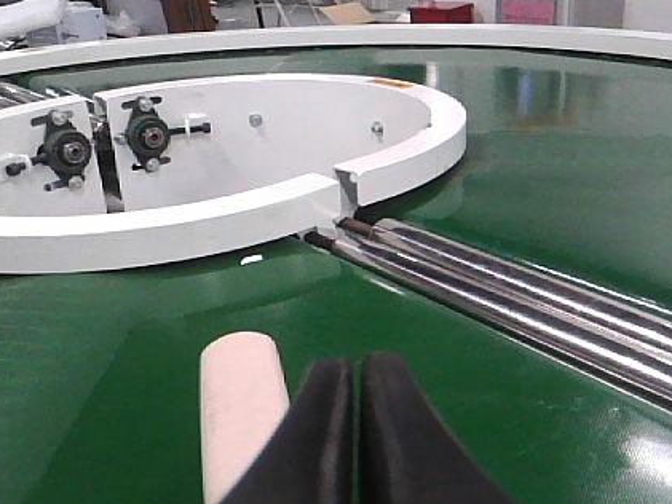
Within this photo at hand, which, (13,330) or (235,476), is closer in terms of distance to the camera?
(235,476)

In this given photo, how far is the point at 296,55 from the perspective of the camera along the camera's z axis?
5.226 ft

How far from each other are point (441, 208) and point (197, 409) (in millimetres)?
357

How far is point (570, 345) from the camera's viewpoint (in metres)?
0.485

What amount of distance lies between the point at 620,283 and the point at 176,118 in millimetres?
742

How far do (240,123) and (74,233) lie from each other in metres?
0.578

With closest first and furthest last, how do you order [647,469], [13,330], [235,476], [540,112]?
1. [235,476]
2. [647,469]
3. [13,330]
4. [540,112]

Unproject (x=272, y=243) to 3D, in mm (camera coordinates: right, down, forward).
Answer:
(-53, -8, 658)

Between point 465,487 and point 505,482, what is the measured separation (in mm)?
313

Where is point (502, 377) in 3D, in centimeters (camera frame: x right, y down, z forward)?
(9.6, 7.2, 45.6)

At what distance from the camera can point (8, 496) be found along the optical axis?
390mm

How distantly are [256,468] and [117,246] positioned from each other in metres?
0.547

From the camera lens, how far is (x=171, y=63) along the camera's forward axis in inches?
63.26

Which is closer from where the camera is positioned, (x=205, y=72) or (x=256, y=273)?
(x=256, y=273)

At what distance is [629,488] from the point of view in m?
0.365

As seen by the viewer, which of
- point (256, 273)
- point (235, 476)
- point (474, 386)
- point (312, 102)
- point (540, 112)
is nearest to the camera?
point (235, 476)

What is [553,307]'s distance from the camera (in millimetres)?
531

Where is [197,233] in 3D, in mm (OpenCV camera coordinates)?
(-109, -15, 618)

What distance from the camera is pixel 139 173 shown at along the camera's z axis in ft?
3.703

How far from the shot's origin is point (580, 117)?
99.5cm

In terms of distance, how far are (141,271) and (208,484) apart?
0.328 metres

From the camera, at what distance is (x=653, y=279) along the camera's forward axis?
0.565 m

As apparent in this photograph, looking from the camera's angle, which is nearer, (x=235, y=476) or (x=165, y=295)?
(x=235, y=476)
